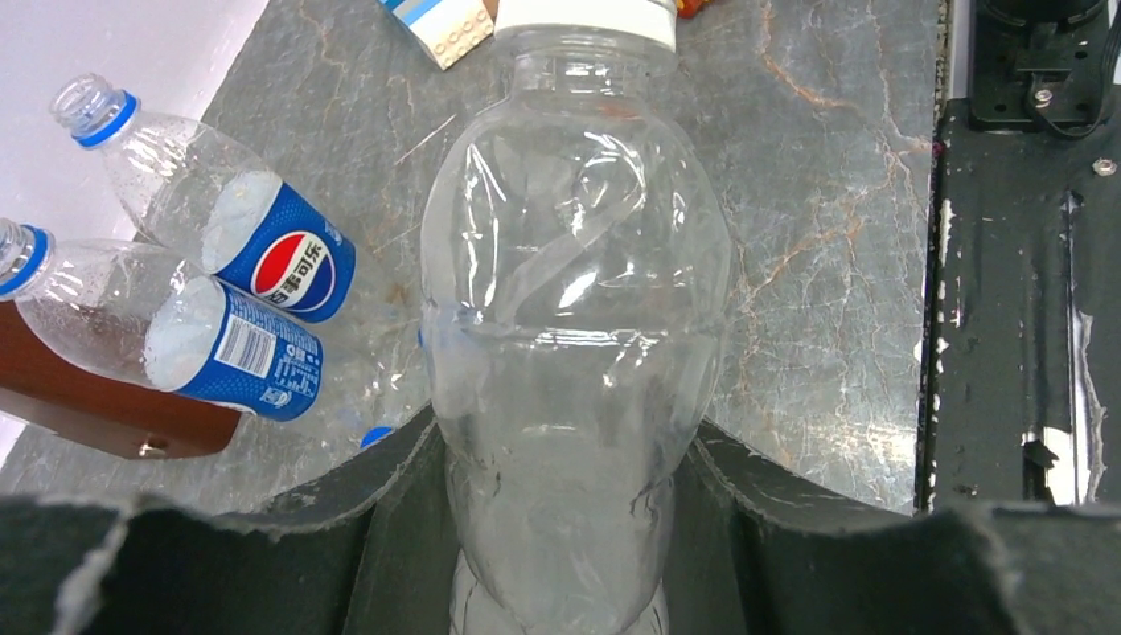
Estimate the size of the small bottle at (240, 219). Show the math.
Actual size ≈ 23.3 cm
Endpoints: (53, 100), (395, 318)
Size in pixels = √((395 − 53)² + (318 − 100)²) = 406 px
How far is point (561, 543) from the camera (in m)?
0.09
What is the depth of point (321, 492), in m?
0.08
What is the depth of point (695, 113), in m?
0.43
